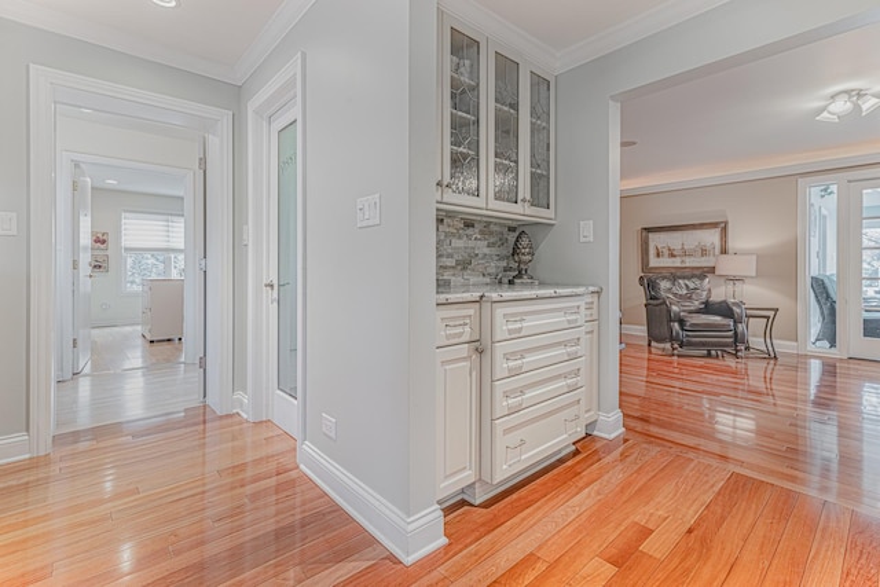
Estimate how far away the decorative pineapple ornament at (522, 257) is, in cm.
271.5
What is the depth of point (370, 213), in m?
1.650
